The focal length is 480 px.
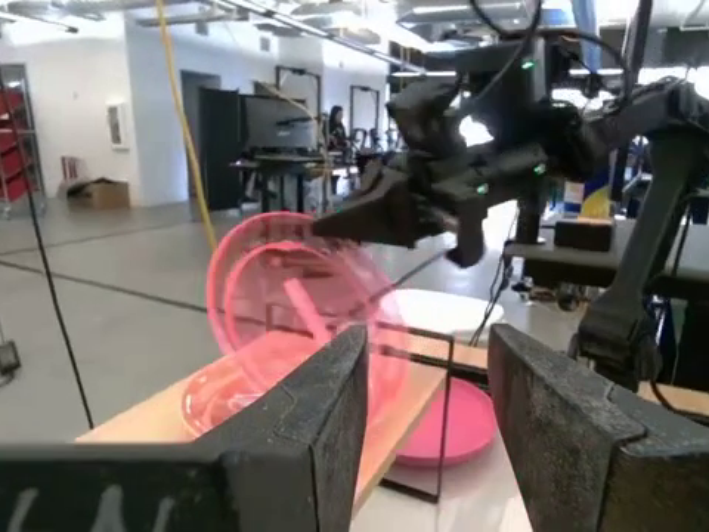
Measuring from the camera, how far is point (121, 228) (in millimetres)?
5480

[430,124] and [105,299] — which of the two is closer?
[430,124]

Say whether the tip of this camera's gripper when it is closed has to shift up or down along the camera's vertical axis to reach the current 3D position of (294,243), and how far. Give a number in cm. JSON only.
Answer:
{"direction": "up", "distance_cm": 3.7}

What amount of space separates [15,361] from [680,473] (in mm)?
3133

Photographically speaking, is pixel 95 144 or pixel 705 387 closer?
pixel 705 387

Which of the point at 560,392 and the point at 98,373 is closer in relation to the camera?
the point at 560,392

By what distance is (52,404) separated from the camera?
223.4 centimetres

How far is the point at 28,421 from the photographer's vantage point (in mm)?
2109

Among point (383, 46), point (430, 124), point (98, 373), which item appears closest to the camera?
point (430, 124)

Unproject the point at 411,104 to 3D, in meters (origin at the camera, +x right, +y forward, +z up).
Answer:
(0.044, 0.360, 0.122)

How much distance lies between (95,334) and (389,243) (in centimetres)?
302.5

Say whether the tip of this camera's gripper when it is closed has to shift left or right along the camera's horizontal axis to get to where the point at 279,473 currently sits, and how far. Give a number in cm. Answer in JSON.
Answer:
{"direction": "left", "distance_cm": 2.5}

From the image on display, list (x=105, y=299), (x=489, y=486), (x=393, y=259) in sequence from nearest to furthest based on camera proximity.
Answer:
1. (x=489, y=486)
2. (x=105, y=299)
3. (x=393, y=259)

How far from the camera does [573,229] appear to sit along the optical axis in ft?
3.08

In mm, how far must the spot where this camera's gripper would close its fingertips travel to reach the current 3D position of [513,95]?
316

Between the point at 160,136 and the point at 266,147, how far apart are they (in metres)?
2.54

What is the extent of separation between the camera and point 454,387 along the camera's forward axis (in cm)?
65.1

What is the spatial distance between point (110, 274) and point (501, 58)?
4.19 metres

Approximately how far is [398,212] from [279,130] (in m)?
4.29

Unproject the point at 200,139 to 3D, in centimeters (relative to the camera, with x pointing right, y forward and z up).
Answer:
(-164.4, 525.7, 135.7)

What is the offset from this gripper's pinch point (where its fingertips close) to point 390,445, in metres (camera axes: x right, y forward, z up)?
(0.008, 0.223, -0.105)

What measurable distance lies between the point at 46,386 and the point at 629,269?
8.686 feet

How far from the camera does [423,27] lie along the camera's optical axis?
5280 mm

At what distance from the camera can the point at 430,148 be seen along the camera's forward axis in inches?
14.43

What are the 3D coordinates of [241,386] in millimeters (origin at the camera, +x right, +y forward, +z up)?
(-92, 400, -99)

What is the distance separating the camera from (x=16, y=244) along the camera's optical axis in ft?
15.54

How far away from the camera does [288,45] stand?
550.7 cm
